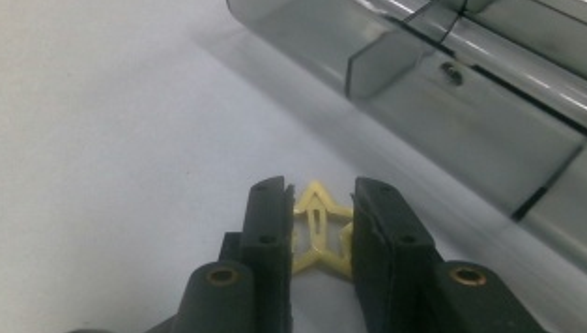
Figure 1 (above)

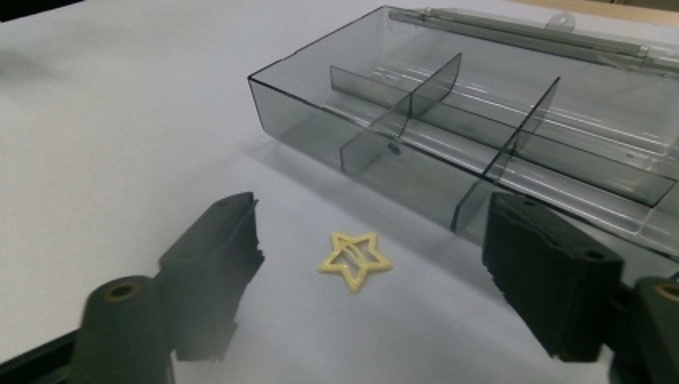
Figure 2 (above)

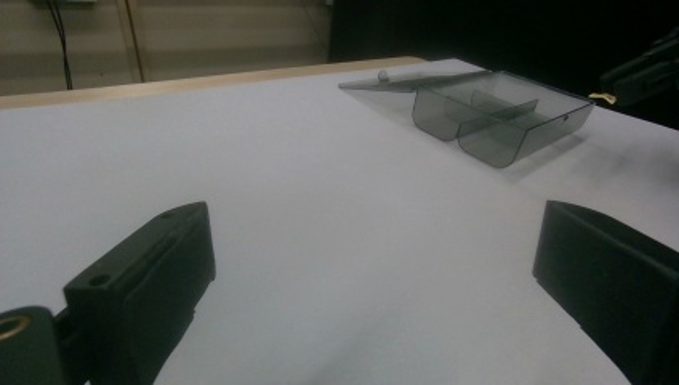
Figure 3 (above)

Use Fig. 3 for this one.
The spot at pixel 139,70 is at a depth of 127.3 cm.
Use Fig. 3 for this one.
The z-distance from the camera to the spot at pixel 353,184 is 27.7 cm.
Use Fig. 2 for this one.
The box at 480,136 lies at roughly 17.8 cm from the camera.
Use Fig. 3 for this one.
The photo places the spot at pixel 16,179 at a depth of 23.4 cm.
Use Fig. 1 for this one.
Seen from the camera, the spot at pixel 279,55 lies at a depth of 15.6 cm.
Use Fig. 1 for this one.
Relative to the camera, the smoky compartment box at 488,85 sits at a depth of 8.5 cm.
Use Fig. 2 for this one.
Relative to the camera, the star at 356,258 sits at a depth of 14.9 cm.
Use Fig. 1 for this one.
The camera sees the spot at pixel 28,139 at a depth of 13.7 cm.
